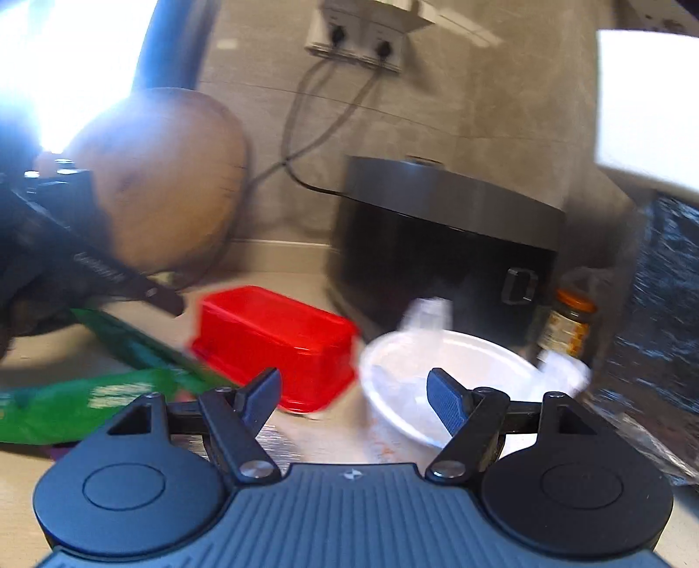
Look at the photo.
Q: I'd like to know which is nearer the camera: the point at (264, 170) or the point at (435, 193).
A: point at (435, 193)
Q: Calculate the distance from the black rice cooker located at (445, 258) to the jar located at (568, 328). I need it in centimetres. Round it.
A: 22
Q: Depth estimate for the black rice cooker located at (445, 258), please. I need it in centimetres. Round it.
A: 31
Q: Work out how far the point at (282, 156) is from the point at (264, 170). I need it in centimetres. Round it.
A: 4
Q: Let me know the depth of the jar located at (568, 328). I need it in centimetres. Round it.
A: 37
